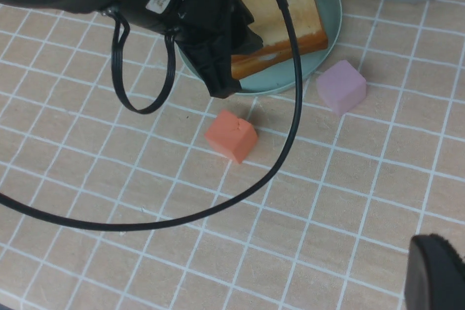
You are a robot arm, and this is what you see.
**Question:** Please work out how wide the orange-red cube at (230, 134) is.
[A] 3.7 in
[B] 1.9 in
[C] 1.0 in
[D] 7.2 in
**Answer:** B

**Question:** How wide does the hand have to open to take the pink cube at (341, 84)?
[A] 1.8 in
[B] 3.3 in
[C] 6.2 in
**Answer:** A

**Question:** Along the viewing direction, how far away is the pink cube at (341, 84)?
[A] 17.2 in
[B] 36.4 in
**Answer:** A

